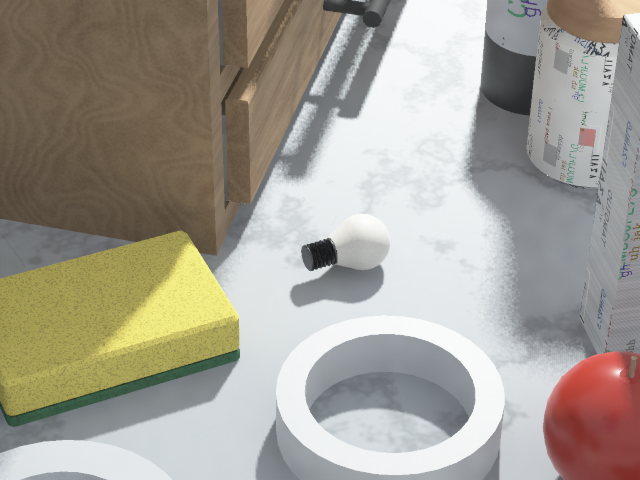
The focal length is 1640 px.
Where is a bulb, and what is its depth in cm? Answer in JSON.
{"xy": [350, 245], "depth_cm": 81.3}
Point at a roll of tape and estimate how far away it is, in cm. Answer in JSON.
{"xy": [398, 354], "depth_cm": 76.5}
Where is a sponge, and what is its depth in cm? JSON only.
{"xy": [110, 326], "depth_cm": 75.4}
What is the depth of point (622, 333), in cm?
76.4
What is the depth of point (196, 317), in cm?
76.0
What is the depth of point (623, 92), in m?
0.706
